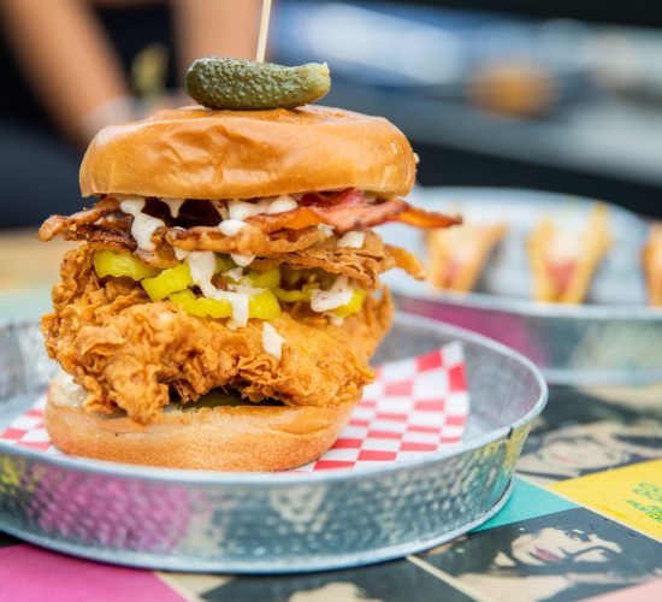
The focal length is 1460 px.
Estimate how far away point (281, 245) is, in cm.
47.4
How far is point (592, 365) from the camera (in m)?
0.63
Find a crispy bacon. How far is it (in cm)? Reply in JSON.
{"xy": [246, 240], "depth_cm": 46.3}
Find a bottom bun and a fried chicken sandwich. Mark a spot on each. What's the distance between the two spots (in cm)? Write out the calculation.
Bottom bun: at (196, 435), depth: about 47.6 cm
Fried chicken sandwich: at (224, 287), depth: about 49.1 cm
Difference in the image plane: about 4.9 cm
Depth difference = 49.1 - 47.6 = 1.5 cm
Straight-line distance = sqrt(difference in the image plane^2 + depth difference^2) = sqrt(4.9^2 + 1.5^2) = 5.1 cm
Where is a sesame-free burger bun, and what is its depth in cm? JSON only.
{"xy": [247, 154], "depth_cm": 46.4}
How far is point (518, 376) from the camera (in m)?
0.54
